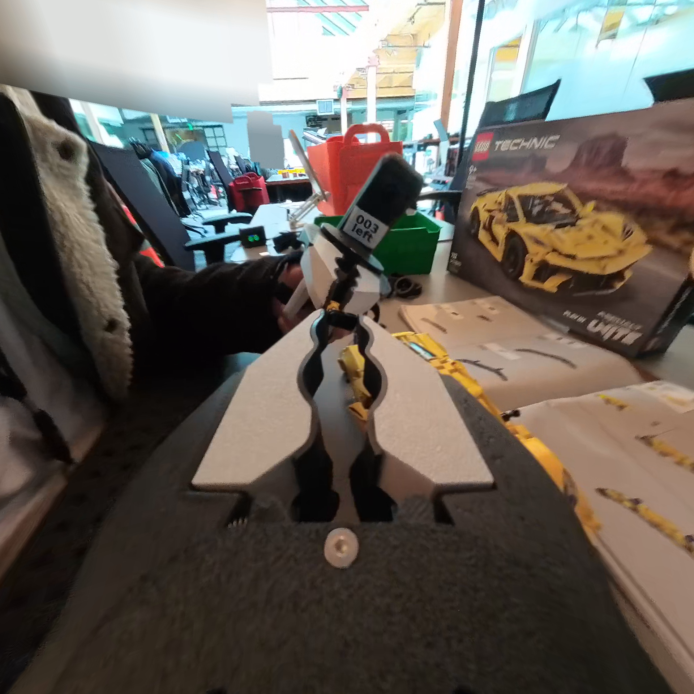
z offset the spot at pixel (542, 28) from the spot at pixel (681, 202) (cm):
395.6
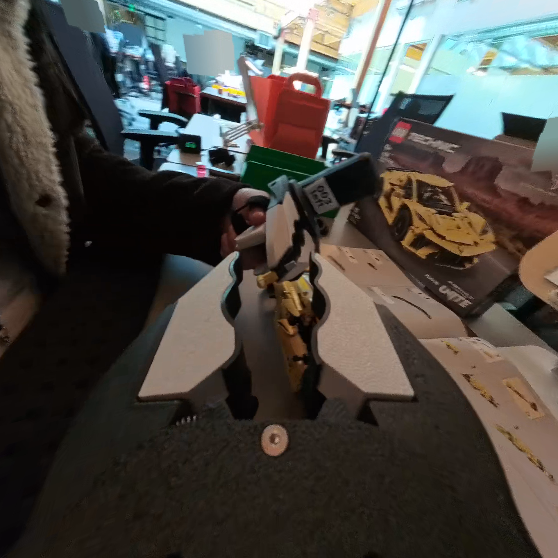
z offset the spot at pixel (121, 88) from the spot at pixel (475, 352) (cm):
323.9
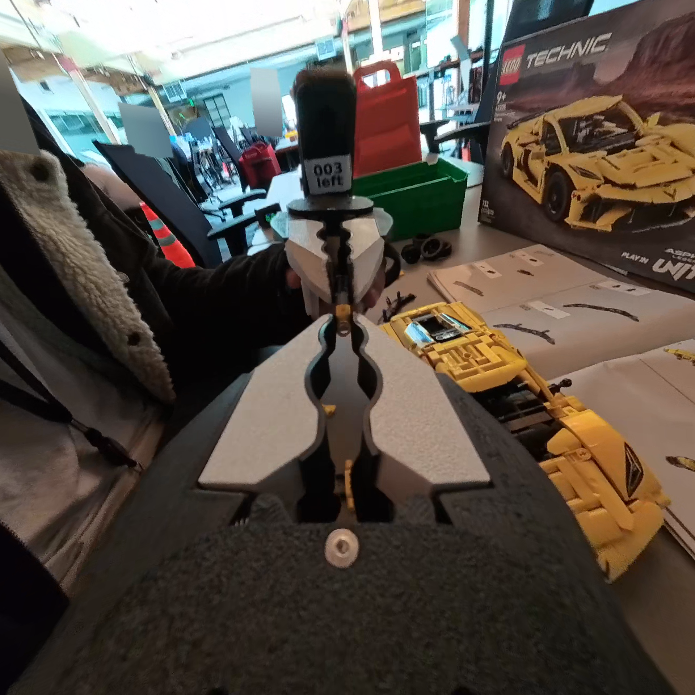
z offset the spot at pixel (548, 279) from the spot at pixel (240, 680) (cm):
36.8
